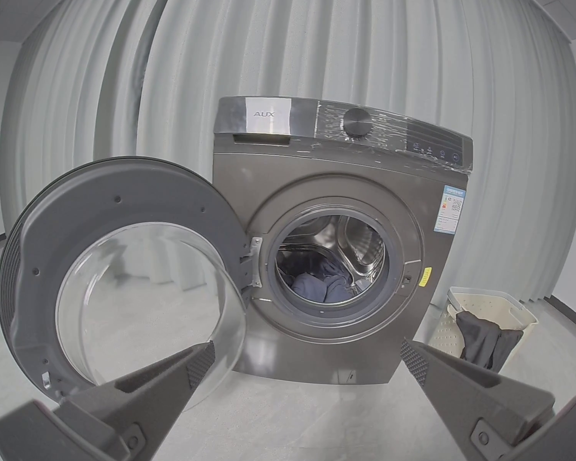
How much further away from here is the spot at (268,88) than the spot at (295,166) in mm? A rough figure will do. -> Approximately 387 mm.
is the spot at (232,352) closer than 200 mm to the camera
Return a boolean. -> False
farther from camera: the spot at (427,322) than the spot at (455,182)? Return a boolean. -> True
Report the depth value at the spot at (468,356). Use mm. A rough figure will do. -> 393 mm from the camera.
